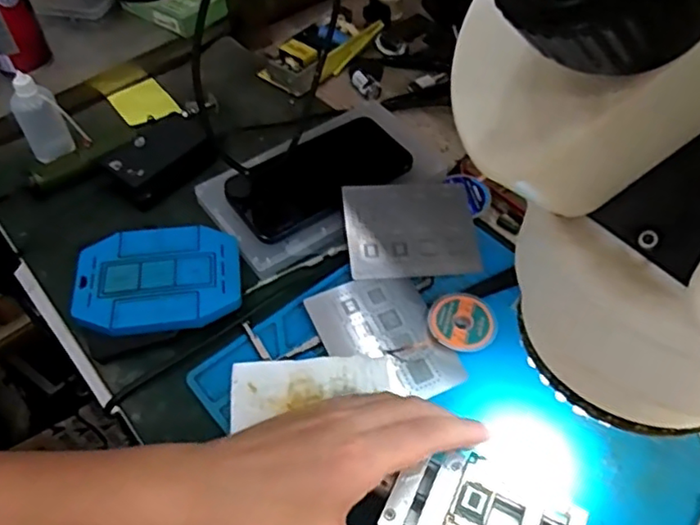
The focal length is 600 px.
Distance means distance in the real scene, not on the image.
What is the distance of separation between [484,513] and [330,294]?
0.178 m

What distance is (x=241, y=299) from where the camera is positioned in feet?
1.385

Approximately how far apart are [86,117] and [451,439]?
0.449 metres

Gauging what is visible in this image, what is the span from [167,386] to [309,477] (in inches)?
5.79

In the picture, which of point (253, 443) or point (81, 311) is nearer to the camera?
point (253, 443)

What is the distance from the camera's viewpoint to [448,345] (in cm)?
40.6

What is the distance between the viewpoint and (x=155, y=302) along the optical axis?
409 mm

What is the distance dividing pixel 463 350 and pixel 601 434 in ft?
0.312

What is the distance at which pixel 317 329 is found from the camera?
1.356 feet

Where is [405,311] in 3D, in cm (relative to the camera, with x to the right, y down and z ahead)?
(3.9, 3.5, 42.6)

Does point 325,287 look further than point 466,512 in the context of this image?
Yes

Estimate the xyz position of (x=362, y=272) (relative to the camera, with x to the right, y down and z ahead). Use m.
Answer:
(0.008, 0.007, 0.440)

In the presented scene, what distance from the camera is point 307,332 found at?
41.8 cm

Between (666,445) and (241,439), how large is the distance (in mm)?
255

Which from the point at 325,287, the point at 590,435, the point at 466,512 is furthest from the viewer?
the point at 325,287

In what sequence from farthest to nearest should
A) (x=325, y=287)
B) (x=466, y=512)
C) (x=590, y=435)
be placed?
(x=325, y=287)
(x=590, y=435)
(x=466, y=512)

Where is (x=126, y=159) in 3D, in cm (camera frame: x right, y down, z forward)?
(-18.2, -8.4, 47.7)

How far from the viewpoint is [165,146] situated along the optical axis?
488mm

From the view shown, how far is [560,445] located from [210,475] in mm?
214

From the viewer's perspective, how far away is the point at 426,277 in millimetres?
445

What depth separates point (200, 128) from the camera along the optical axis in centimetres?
50.4

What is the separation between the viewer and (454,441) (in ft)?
1.024
